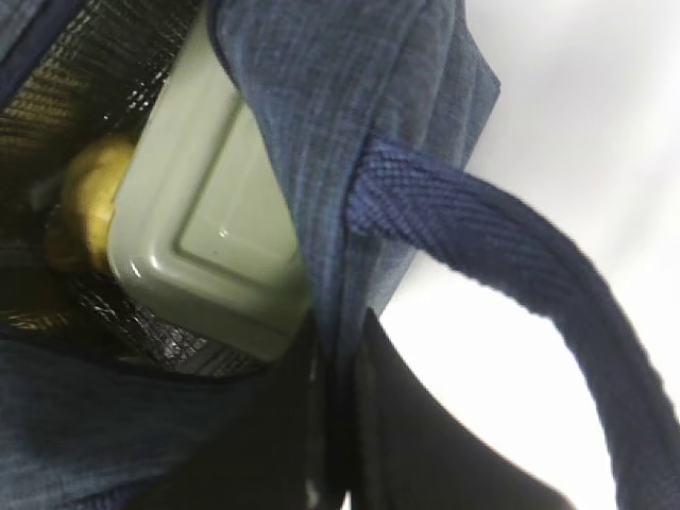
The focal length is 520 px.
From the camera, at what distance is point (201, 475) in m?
0.062

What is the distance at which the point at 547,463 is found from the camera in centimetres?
26.7

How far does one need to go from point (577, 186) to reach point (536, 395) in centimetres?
11.0

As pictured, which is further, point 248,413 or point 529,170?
point 529,170

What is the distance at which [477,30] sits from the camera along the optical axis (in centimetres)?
28.5

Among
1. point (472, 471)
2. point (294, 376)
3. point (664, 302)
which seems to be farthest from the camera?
point (664, 302)

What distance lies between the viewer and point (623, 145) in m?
0.264

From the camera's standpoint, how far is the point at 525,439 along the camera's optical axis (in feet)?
0.886

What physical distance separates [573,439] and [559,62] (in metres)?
0.193

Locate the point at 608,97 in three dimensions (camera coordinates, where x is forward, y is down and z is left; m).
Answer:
(0.267, -0.070, -0.135)

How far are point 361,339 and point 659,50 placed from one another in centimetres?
25.1

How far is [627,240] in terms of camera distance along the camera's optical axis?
10.32 inches

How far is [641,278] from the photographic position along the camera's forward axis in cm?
26.0

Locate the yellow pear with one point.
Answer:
[91,202]

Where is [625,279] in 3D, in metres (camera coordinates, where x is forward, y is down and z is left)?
(0.262, 0.022, -0.141)

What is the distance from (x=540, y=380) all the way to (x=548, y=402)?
0.011 m

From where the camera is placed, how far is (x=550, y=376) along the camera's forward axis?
26.8 cm

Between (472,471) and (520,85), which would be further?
(520,85)

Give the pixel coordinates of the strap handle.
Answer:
(510, 266)
